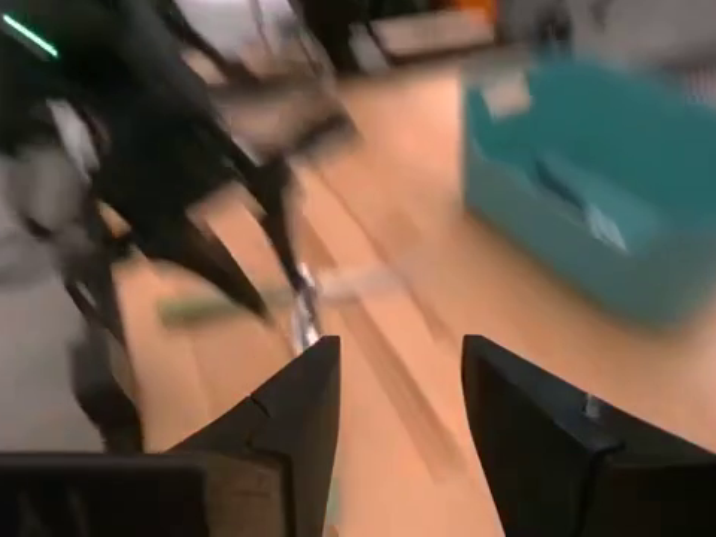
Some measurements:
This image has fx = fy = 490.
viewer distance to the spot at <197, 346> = 35.8 centimeters
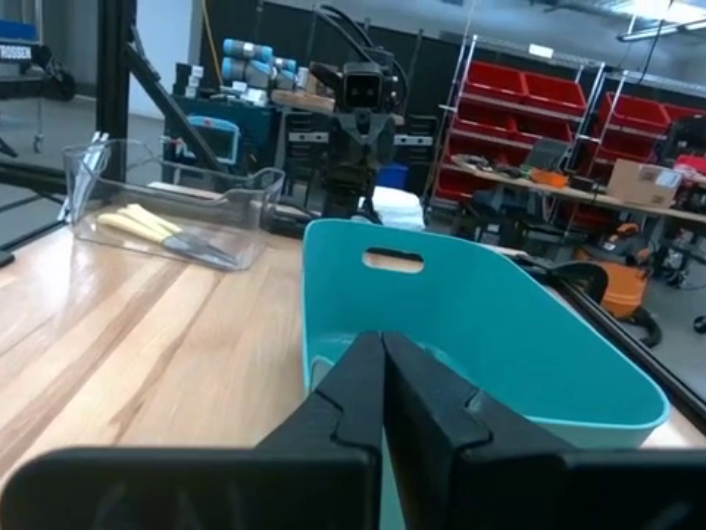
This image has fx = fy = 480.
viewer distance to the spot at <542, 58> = 372.7 centimeters
